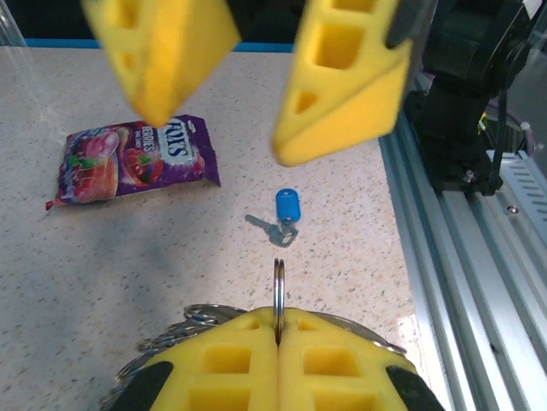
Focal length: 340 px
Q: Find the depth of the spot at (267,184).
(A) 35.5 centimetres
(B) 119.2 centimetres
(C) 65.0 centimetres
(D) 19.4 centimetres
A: (A)
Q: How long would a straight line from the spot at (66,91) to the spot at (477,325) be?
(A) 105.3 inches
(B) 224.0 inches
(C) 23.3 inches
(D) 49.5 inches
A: (C)
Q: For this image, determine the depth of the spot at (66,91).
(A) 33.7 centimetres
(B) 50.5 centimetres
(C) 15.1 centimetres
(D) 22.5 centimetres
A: (B)
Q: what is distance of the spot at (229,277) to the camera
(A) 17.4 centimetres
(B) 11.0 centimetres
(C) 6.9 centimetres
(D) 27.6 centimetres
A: (D)
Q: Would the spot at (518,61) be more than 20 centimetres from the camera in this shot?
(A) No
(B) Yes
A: (B)
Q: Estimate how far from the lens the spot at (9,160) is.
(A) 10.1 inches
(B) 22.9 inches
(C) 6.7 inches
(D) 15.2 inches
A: (D)
